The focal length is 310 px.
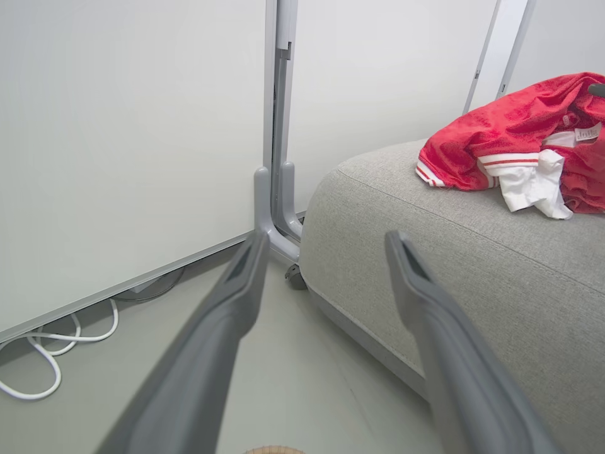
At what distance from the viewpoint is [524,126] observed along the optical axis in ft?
1.065

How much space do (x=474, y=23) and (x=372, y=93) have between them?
650mm

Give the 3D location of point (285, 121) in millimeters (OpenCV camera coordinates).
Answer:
(-37, -243, 705)

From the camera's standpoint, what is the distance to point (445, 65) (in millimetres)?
1073

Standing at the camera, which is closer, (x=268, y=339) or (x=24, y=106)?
(x=24, y=106)

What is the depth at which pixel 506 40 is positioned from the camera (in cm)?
114.5

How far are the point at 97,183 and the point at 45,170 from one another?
0.220ft

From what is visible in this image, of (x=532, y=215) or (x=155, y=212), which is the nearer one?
(x=532, y=215)

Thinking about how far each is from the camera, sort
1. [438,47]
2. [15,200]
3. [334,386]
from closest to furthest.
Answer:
[15,200] → [334,386] → [438,47]

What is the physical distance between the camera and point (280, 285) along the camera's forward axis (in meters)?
0.741

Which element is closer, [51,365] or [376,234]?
[376,234]

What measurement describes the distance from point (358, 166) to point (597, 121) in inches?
12.28

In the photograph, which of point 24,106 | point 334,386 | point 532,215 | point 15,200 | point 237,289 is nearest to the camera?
point 237,289

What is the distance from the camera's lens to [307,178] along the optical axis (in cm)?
85.0

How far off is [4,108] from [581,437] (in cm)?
75.1

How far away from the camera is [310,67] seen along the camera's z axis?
683mm

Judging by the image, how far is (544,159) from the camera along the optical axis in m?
0.318

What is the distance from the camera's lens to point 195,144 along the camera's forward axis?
591 mm

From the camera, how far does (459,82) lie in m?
1.209

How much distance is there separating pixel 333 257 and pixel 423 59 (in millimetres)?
842

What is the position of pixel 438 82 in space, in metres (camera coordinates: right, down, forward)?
(0.511, -0.545, 1.087)

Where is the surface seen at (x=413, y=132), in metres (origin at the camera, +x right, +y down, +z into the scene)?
(0.427, -0.366, 1.133)

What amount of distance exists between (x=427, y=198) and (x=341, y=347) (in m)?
0.355
